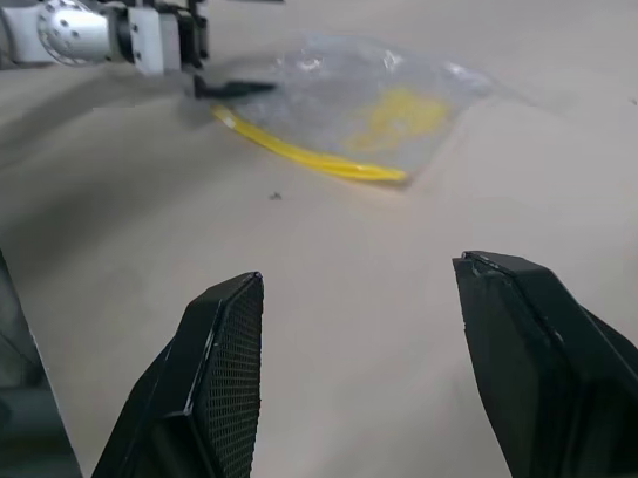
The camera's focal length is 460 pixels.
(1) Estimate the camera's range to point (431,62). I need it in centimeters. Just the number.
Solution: 42.5
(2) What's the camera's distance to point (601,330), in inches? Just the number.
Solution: 2.5
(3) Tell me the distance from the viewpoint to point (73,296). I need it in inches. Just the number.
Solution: 12.0
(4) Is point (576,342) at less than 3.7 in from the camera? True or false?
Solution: True.
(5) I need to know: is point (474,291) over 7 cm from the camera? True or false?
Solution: True.
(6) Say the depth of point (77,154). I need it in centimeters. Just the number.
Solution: 42.8
